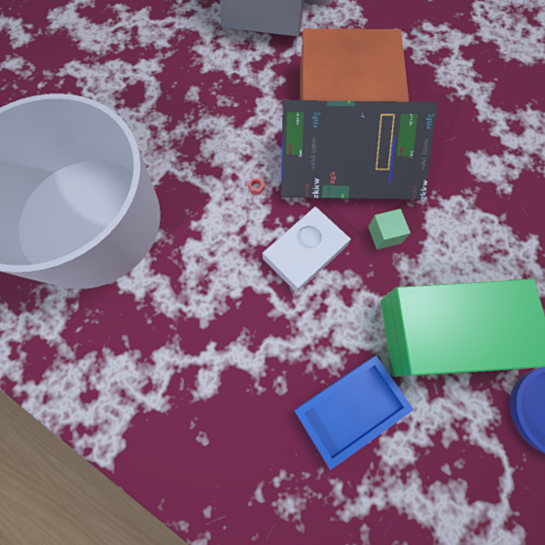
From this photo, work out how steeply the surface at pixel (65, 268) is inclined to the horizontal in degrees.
Roughly 85 deg.
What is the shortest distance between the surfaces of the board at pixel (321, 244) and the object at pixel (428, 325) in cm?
Roughly 5.1 centimeters.
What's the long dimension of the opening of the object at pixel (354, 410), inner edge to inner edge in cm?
Roughly 6.3 centimeters.
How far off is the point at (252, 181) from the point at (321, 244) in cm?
Roughly 8.6 centimeters.
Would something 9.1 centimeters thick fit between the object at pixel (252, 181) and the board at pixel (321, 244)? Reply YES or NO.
NO.
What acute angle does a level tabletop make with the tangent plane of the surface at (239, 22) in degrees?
Roughly 68 deg.
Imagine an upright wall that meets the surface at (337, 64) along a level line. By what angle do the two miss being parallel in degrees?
Roughly 90 deg.
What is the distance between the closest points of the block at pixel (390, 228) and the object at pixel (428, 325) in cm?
Roughly 4.4 centimeters.
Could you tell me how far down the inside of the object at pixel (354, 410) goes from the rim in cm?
Roughly 0.8 centimeters.
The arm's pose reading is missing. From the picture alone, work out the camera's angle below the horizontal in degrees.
Roughly 73 deg.
